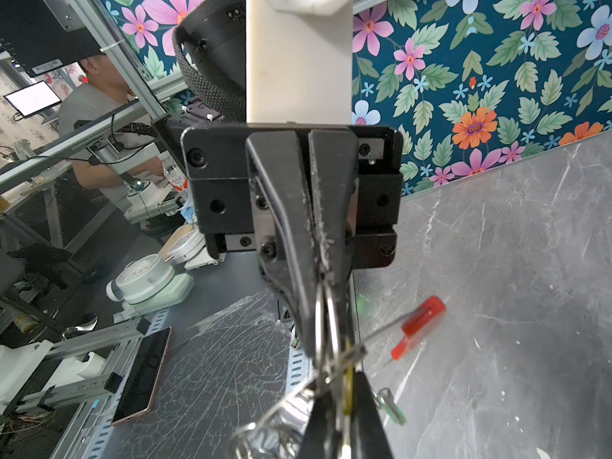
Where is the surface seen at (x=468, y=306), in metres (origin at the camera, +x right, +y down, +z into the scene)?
(0.257, 0.114, 0.412)

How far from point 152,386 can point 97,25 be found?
0.610 metres

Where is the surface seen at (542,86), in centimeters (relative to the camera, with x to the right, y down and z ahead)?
(51.9, -29.6, 54.8)

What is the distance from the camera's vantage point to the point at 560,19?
0.477 m

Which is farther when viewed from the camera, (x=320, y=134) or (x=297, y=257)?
(x=320, y=134)

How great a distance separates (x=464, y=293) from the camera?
43.0cm

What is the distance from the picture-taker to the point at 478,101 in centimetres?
57.8

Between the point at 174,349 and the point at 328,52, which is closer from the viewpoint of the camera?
the point at 328,52

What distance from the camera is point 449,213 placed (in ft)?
1.836

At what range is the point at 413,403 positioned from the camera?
14.15 inches

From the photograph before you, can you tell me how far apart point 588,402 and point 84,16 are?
904 millimetres

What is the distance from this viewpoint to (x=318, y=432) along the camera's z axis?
2.70 inches

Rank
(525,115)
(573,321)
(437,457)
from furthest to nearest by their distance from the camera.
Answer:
1. (525,115)
2. (573,321)
3. (437,457)

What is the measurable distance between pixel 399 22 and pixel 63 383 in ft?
3.242

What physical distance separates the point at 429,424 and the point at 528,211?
1.310 ft

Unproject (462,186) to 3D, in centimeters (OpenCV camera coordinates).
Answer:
(36.2, -9.4, 60.1)

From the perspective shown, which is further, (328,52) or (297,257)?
(328,52)

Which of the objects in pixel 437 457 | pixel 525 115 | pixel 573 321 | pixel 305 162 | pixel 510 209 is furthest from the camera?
pixel 525 115

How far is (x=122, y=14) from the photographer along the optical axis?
1.783 feet

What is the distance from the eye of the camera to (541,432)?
28.2 centimetres

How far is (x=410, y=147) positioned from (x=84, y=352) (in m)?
0.904

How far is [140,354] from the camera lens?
0.639m

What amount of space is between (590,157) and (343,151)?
2.285 ft
